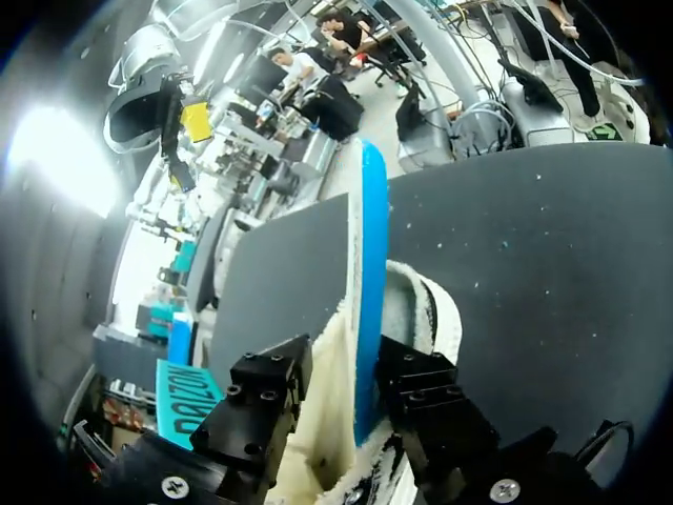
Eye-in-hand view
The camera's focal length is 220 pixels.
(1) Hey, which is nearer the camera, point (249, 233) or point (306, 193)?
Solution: point (249, 233)
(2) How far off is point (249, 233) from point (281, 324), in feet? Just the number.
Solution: 1.1
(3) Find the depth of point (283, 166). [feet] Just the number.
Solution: 6.8
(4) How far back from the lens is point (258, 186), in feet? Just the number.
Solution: 9.4
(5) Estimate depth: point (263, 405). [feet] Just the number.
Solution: 0.2
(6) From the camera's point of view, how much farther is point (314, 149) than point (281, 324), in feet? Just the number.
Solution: 4.8
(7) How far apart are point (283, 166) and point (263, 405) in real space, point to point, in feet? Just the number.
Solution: 7.6
